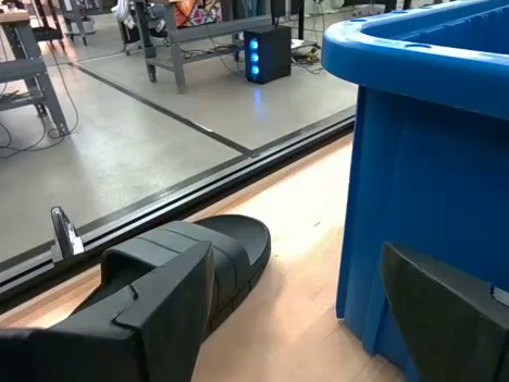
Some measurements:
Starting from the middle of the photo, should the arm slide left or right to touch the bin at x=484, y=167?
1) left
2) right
2) right

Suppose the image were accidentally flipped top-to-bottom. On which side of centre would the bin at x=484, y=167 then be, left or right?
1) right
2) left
1) right

